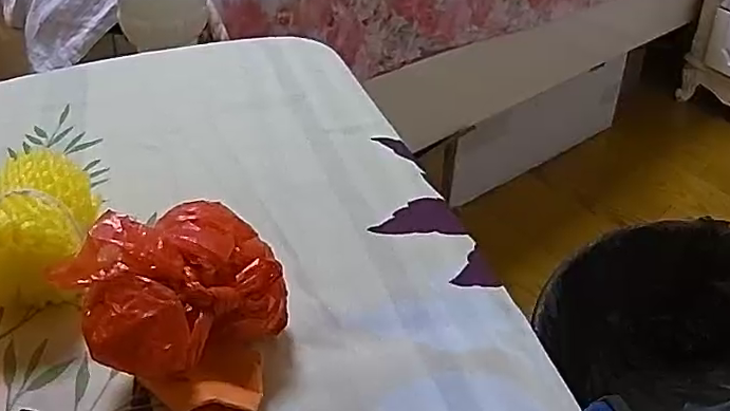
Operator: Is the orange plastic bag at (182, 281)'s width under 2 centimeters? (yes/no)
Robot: No
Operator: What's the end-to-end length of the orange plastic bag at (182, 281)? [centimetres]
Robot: 6.6 centimeters
